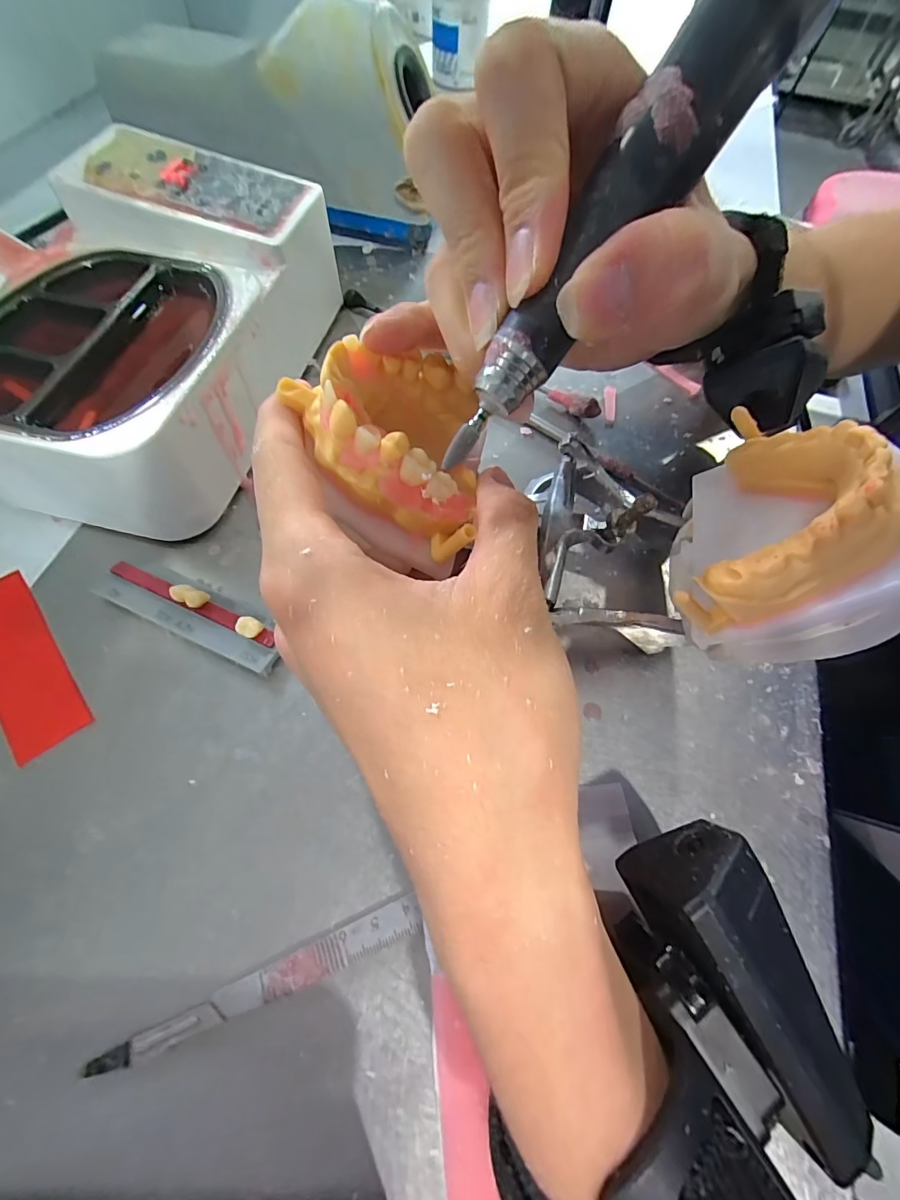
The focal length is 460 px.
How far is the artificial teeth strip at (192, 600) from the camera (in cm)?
18.0
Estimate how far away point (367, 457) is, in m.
0.121
